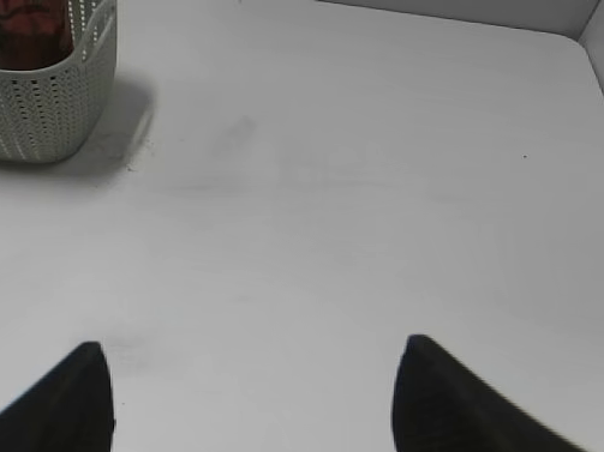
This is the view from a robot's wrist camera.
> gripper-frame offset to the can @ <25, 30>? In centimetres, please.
14.0cm to the left, 5.4cm up and 30.8cm forward
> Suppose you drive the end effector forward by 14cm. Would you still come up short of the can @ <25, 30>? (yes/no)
Yes
